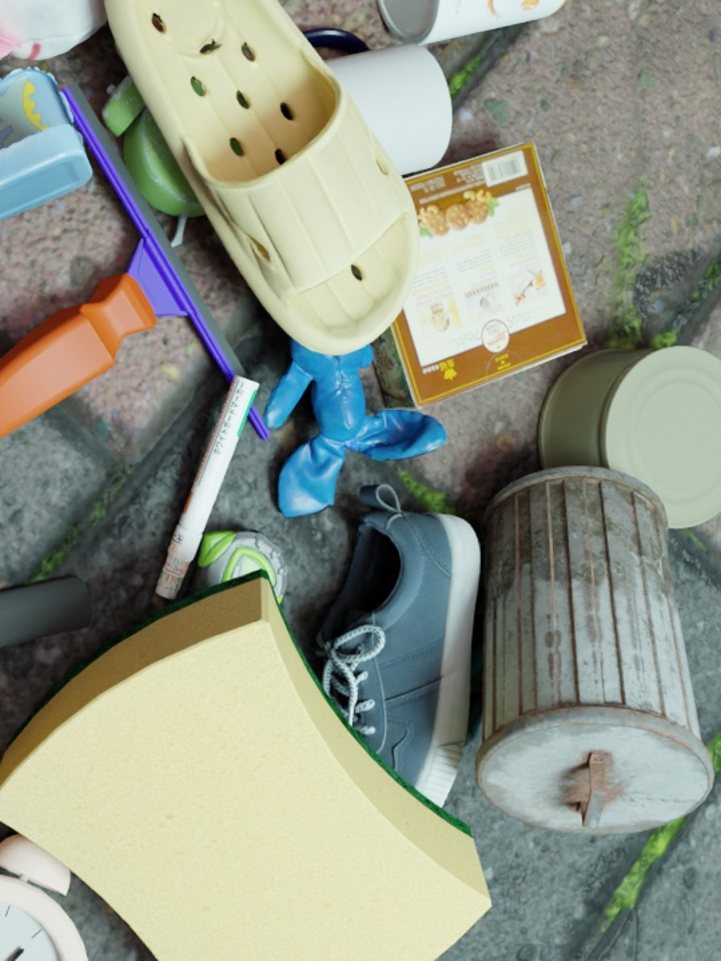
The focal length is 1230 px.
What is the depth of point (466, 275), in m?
0.801
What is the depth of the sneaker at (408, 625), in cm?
79.0
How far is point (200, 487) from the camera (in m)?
0.759
